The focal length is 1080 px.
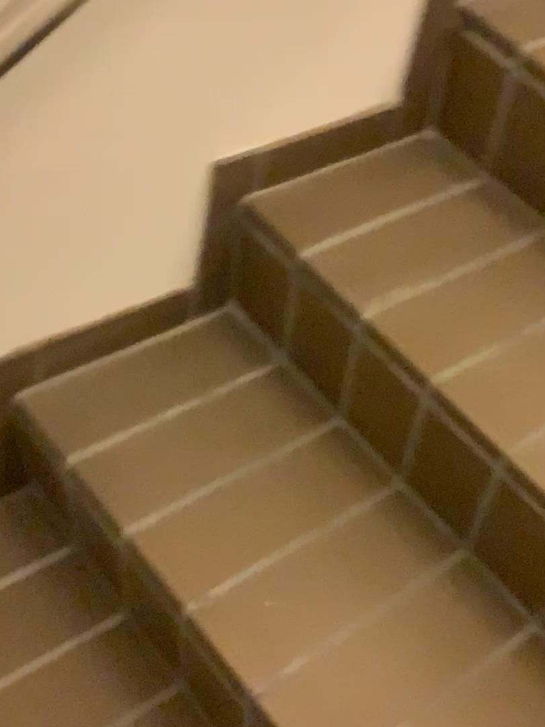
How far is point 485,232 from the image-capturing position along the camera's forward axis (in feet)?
4.08

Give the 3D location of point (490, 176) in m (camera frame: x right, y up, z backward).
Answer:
(0.26, 0.22, -1.29)

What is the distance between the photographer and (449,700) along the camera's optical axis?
3.38 ft

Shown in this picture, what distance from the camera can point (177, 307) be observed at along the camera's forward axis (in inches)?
50.8

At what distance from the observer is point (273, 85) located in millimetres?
1126

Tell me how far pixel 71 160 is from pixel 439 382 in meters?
0.41

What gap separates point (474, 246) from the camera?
1.22 metres

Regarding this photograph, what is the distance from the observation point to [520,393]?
1.07 meters

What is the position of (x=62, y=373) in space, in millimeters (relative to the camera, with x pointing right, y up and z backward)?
(-235, -11, -1227)

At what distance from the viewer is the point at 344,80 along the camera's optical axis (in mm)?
1188

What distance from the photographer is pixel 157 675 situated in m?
1.19

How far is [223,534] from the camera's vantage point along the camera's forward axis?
1.12 m

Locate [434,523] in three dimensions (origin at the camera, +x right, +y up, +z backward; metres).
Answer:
(0.18, -0.17, -1.17)

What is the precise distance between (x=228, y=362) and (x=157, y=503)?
0.23m

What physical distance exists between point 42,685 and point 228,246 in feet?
1.70
